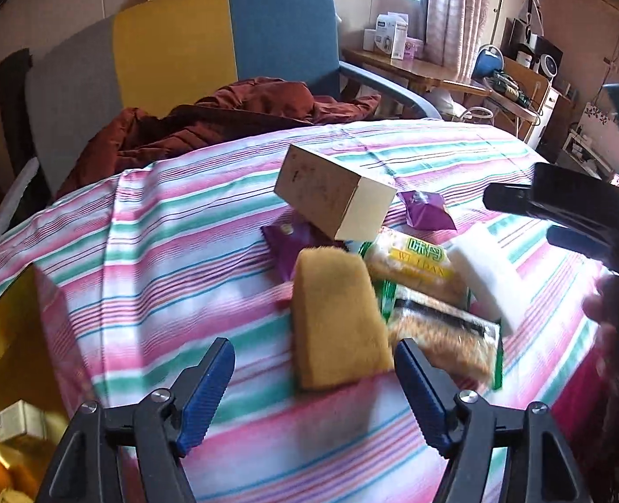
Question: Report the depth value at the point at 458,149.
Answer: 41.2 cm

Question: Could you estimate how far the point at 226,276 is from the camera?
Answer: 21.6 cm

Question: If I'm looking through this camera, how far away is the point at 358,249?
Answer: 23.2 cm

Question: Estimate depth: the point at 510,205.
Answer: 12.5 cm

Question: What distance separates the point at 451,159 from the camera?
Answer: 38.0 cm

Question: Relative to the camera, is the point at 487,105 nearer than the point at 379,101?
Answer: no

